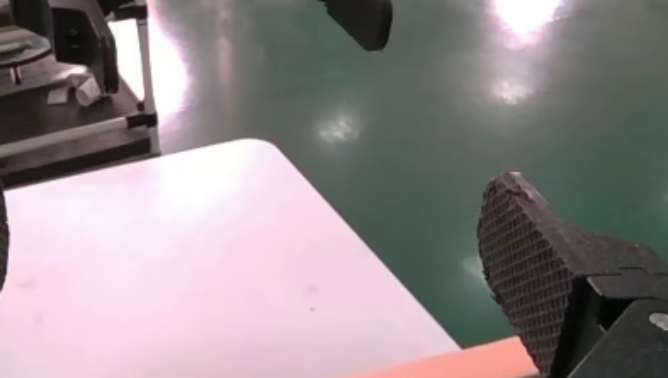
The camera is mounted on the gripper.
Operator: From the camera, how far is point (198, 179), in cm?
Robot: Estimated at 99.6 centimeters.
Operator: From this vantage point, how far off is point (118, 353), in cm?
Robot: About 73.1 centimeters from the camera.
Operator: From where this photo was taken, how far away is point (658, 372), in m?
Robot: Its depth is about 0.098 meters.
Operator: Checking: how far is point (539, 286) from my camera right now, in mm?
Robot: About 133 millimeters from the camera.
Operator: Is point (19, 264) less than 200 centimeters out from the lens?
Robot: yes
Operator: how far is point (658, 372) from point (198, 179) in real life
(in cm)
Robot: Looks like 92.6 centimeters.
